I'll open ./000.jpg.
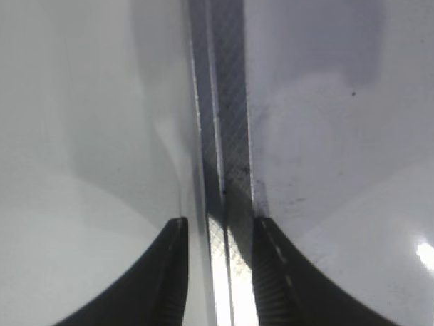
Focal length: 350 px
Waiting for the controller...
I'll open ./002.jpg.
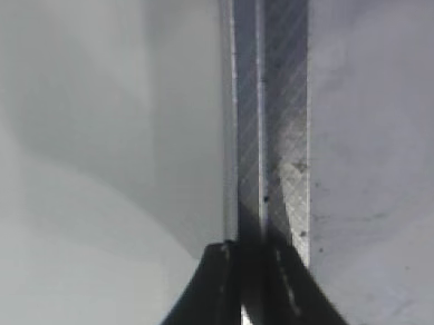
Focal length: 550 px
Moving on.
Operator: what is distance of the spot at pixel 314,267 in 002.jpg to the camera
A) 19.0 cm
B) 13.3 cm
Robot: B) 13.3 cm
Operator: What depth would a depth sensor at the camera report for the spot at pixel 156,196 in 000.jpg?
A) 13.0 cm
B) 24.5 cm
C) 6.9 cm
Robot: A) 13.0 cm
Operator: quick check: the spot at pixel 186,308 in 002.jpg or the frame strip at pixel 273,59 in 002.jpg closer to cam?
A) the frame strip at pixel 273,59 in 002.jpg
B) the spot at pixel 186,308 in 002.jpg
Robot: B) the spot at pixel 186,308 in 002.jpg
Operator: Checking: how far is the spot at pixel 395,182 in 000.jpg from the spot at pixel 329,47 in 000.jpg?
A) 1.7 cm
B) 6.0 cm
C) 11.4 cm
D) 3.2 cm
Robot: B) 6.0 cm
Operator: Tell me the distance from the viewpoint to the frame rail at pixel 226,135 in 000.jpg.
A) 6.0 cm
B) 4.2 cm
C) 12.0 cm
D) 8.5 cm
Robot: C) 12.0 cm
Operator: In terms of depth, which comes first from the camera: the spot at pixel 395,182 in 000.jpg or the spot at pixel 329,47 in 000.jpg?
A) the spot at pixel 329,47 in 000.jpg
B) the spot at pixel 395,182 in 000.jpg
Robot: A) the spot at pixel 329,47 in 000.jpg
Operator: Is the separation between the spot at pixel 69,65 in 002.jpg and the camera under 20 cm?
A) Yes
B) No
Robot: A) Yes
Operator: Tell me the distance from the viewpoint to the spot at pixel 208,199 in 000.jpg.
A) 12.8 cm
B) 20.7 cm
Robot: A) 12.8 cm
